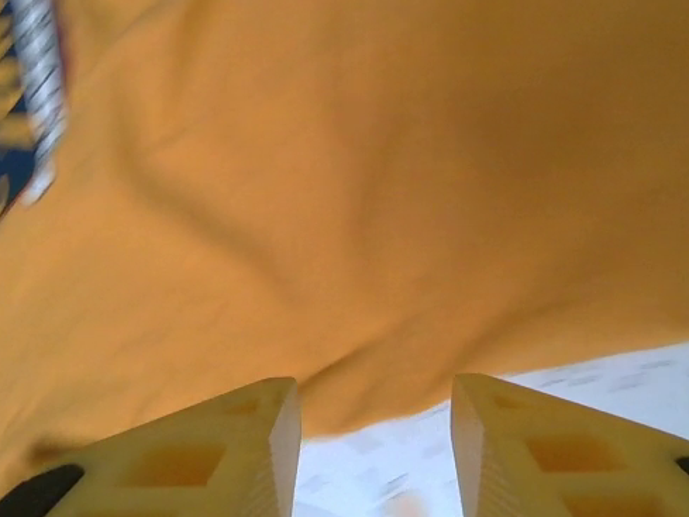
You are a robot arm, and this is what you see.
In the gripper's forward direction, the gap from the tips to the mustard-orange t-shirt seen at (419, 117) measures 0.118 m.
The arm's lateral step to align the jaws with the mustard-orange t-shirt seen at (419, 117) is 0.017 m right.
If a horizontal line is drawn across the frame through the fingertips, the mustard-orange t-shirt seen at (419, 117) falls above it.
